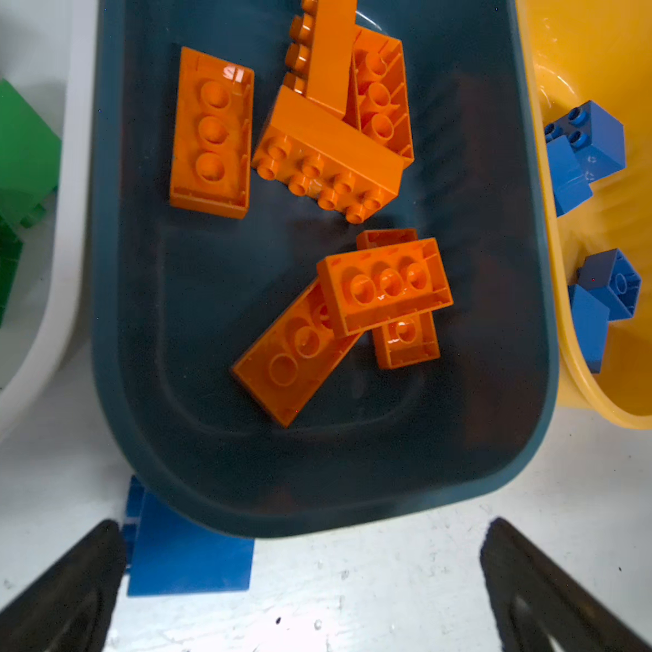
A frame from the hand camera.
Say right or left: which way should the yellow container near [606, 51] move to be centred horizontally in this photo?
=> left
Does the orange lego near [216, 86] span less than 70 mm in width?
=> yes
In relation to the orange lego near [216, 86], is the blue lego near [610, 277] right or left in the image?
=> right
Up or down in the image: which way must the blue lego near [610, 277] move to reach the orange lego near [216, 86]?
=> up
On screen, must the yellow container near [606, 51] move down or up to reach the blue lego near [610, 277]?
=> down
